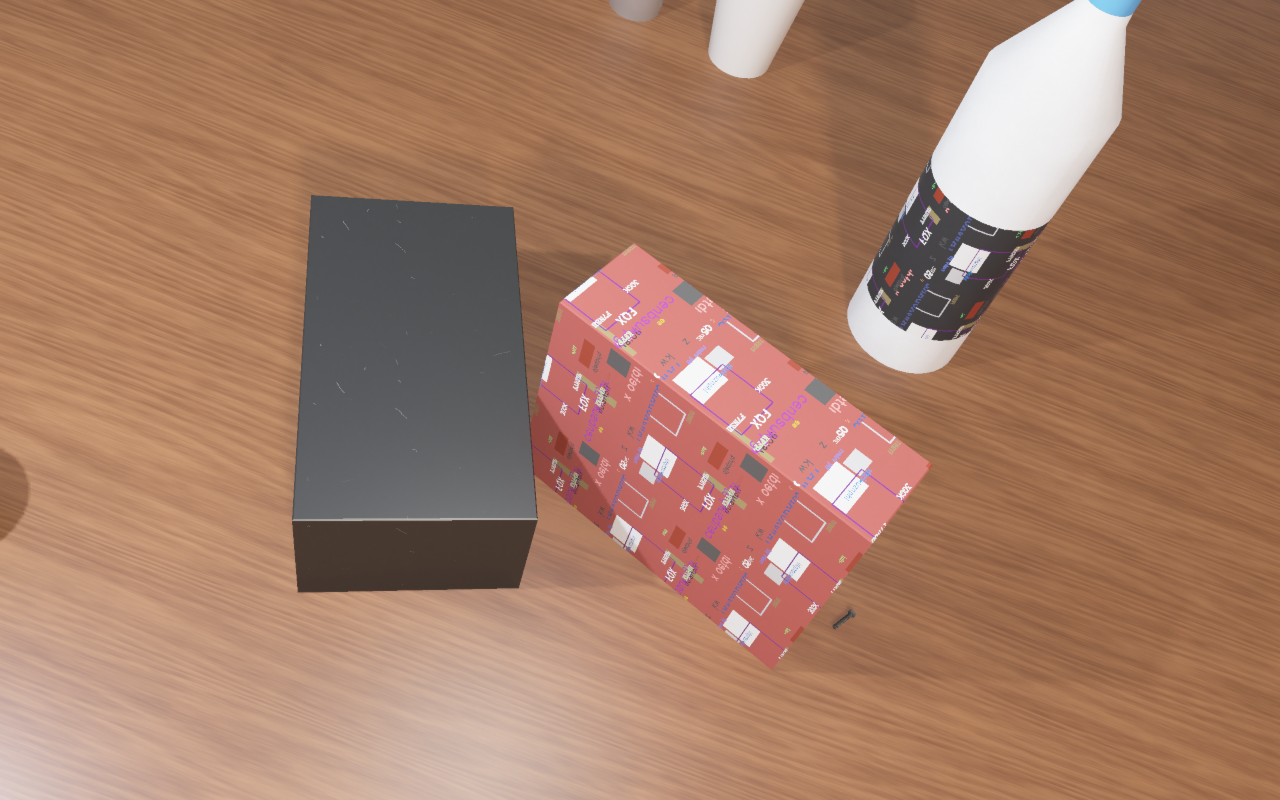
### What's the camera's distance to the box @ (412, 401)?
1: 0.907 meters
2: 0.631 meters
2

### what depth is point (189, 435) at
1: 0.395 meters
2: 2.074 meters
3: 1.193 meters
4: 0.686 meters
4

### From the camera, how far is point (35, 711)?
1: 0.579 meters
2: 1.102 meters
1

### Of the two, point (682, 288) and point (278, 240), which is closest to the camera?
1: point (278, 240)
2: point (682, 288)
2

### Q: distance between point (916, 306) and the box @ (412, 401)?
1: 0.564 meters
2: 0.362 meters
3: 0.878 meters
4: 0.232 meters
2

